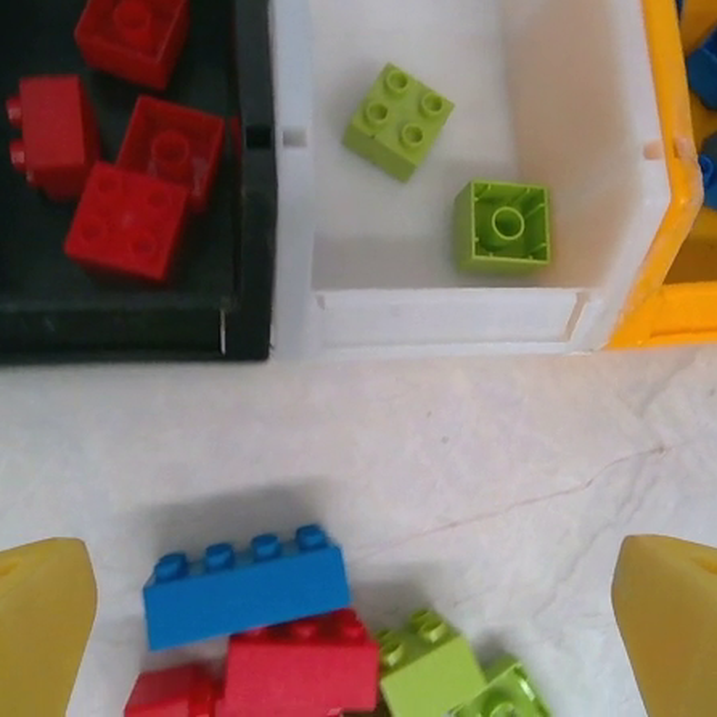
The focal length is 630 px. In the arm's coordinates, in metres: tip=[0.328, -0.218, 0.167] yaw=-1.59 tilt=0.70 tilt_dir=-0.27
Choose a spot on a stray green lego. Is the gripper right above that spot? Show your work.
Stray green lego: pixel (430, 676)
Going straight down, the gripper lands at: (270, 513)
Gap right in the image ≈ 0.049 m
Gap up in the image ≈ -0.050 m
Image right, in the arm's axes = (cos(yaw), sin(yaw)) = (cos(-1.59), sin(-1.59)) = (-0.019, -1.000)
Image up, in the arm's axes = (-sin(yaw), cos(yaw)) = (1.000, -0.019)
Move = gap right × image right + gap up × image up = 0.049 × (-0.019, -1.000) + (-0.050) × (1.000, -0.019) = (-0.051, -0.048) m
Target = tip + move = (0.328, -0.218) + (-0.051, -0.048) = (0.277, -0.266) m
Distance to move = √((-0.051)² + (-0.048)²) = 0.070 m
Lined up (within 0.02 m)? 0.070 ≥ 0.02, so no
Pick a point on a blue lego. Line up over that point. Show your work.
Blue lego: pixel (230, 592)
Going straight down, the gripper lands at: (270, 513)
Gap right in the image ≈ -0.015 m
Gap up in the image ≈ -0.021 m
Image right, in the arm's axes = (cos(yaw), sin(yaw)) = (cos(-1.59), sin(-1.59)) = (-0.019, -1.000)
Image up, in the arm's axes = (-sin(yaw), cos(yaw)) = (1.000, -0.019)
Move = gap right × image right + gap up × image up = -0.015 × (-0.019, -1.000) + (-0.021) × (1.000, -0.019) = (-0.021, 0.015) m
Target = tip + move = (0.328, -0.218) + (-0.021, 0.015) = (0.307, -0.203) m
Distance to move = √((-0.021)² + 0.015²) = 0.026 m
Lined up before the move (within 0.02 m)? 0.026 ≥ 0.02, so no
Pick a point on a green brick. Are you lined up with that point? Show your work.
Green brick: pixel (397, 122)
Going straight down, the gripper lands at: (270, 513)
Gap right in the image ≈ 0.045 m
Gap up in the image ≈ 0.148 m
Image right, in the arm's axes = (cos(yaw), sin(yaw)) = (cos(-1.59), sin(-1.59)) = (-0.019, -1.000)
Image up, in the arm's axes = (-sin(yaw), cos(yaw)) = (1.000, -0.019)
Move = gap right × image right + gap up × image up = 0.045 × (-0.019, -1.000) + 0.148 × (1.000, -0.019) = (0.147, -0.048) m
Target = tip + move = (0.328, -0.218) + (0.147, -0.048) = (0.475, -0.266) m
Distance to move = √(0.147² + (-0.048)²) = 0.155 m
Lined up (within 0.02 m)? 0.155 ≥ 0.02, so no
